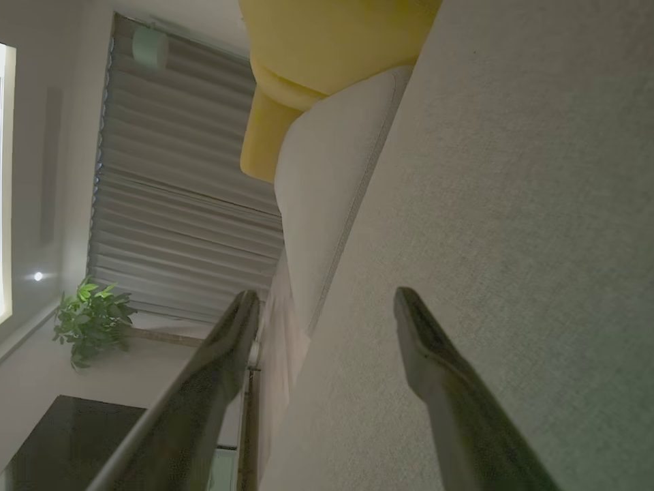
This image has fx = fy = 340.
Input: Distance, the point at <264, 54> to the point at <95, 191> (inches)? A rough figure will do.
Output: 124 in.
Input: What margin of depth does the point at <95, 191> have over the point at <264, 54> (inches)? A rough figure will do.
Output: 89 in.
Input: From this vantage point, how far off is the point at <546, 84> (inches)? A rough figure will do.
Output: 7 in.
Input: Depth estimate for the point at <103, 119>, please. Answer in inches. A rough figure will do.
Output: 130 in.
